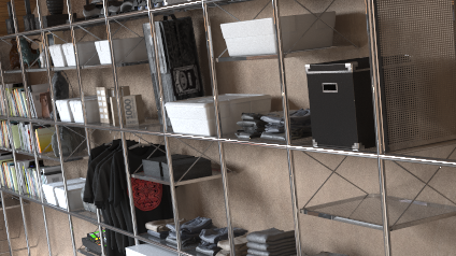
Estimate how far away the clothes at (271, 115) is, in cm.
400.4
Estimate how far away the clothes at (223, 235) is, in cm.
455.0
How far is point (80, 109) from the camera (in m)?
5.86
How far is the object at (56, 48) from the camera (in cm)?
610.1
